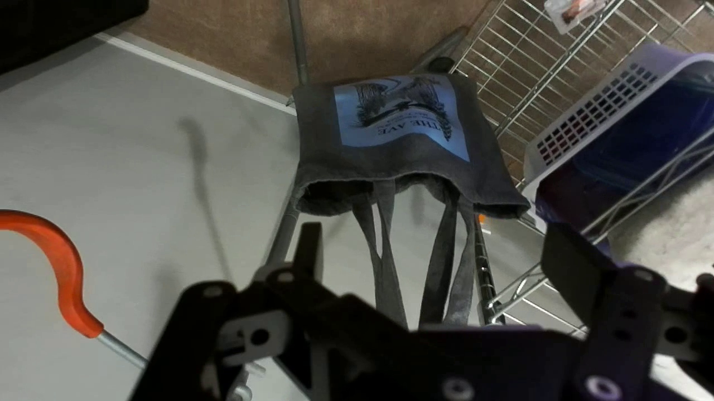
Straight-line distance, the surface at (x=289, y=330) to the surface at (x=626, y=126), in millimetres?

Around 560mm.

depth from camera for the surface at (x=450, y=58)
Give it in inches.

Around 44in.

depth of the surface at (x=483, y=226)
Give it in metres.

Around 1.26m.

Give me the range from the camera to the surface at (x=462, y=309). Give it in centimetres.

Around 37cm.

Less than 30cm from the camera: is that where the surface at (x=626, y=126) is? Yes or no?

No.

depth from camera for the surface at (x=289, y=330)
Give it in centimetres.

Around 12cm.

